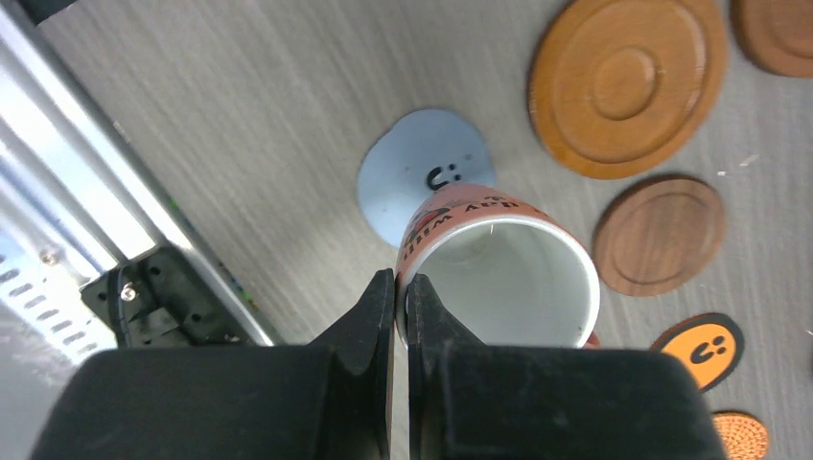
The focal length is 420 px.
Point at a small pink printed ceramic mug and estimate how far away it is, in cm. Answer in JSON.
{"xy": [506, 265], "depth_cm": 17.8}
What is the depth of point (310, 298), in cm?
28.2
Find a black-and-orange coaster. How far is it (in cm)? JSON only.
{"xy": [704, 340], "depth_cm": 32.3}
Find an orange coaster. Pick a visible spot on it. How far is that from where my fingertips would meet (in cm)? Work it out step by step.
Where the fingertips would meet: at (397, 282), depth: about 14.9 cm
Orange coaster: at (628, 71), depth: about 22.8 cm
Ahead = object depth - fingertip depth = 22.8 - 14.9 = 7.9 cm
Right of the fingertips: about 12.7 cm
Down from the fingertips: about -10.7 cm
Distance = sqrt(ahead^2 + right^2 + down^2) = sqrt(7.9^2 + 12.7^2 + (-10.7)^2) = 18.4 cm
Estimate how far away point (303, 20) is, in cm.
21.2
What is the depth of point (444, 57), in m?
0.224
